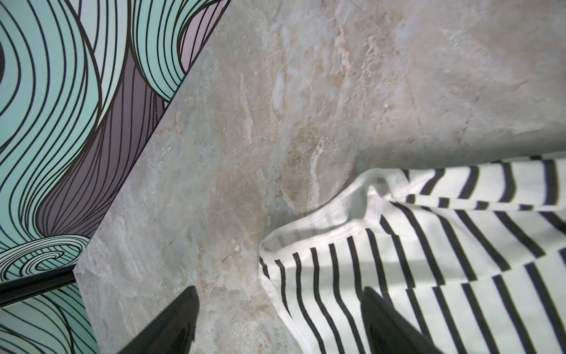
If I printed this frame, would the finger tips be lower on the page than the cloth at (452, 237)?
yes

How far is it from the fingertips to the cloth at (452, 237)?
14.2 cm

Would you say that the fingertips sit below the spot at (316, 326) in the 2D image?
no

